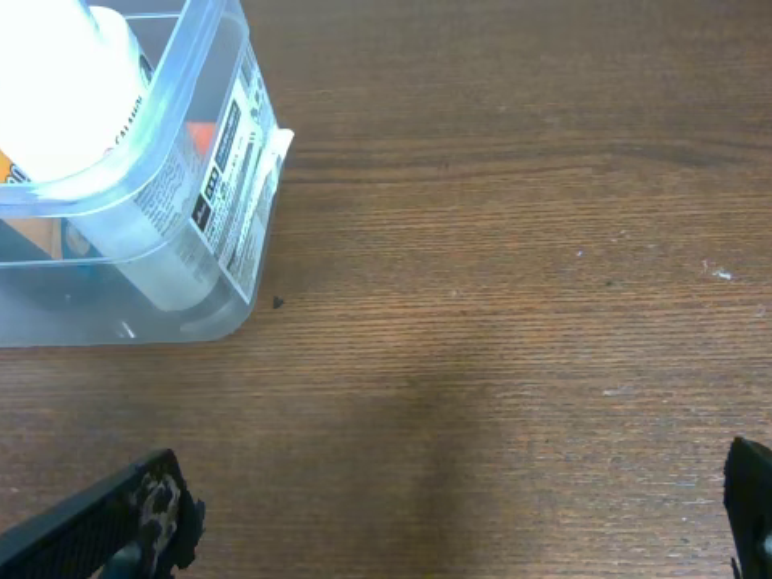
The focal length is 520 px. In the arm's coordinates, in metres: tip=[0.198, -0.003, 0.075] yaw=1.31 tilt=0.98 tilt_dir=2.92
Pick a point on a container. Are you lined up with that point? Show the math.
Container: pixel (28, 287)
Spot straight below the gripper: (447, 533)
Offset right in the image ≈ -0.140 m
Offset up in the image ≈ 0.070 m
Image right, in the arm's axes = (cos(yaw), sin(yaw)) = (cos(1.31), sin(1.31)) = (0.258, 0.966)
Image up, in the arm's axes = (-sin(yaw), cos(yaw)) = (-0.966, 0.258)
Move = offset right × image right + offset up × image up = -0.140 × (0.258, 0.966) + 0.070 × (-0.966, 0.258) = (-0.104, -0.117) m
New position = tip + move = (0.198, -0.003) + (-0.104, -0.117) = (0.094, -0.120) m
Distance to move = √((-0.104)² + (-0.117)²) = 0.157 m
Lined up (within 0.02 m)? 0.157 ≥ 0.02, so no
